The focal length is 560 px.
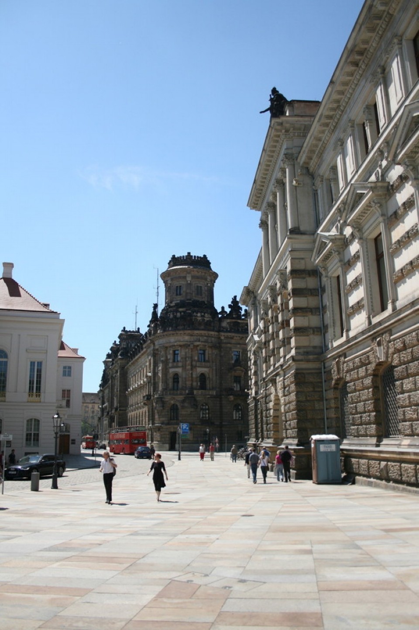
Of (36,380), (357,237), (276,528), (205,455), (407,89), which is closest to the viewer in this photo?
(276,528)

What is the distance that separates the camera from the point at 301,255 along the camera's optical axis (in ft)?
85.3

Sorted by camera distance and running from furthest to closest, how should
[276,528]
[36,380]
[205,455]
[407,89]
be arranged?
[205,455], [36,380], [407,89], [276,528]

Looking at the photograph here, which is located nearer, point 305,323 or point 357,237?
point 357,237

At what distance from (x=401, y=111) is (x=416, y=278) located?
4.97 metres

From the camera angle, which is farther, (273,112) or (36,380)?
(36,380)

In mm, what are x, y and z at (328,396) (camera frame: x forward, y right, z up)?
(23859, 5099, -3477)

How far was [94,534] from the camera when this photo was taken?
37.0 ft

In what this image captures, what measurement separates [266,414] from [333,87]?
19389 mm

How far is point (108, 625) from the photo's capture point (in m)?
5.46

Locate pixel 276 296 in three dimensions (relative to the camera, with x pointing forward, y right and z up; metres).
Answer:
(29.98, 3.60, 0.97)

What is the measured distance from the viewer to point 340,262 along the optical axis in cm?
2203

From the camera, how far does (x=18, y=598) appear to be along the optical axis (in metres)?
6.43

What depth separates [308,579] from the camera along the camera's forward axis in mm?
6973

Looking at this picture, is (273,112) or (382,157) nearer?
(382,157)

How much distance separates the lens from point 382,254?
61.1 ft

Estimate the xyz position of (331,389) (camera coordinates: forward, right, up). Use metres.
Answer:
(23.41, 5.11, -3.10)

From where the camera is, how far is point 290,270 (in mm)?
25906

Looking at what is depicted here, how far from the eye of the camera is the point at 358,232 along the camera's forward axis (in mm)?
19656

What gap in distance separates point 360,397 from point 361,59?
11.8 m

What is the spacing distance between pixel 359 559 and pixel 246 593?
2277 mm

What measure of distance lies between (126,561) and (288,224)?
2152 cm

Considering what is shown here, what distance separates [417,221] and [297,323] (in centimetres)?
1051
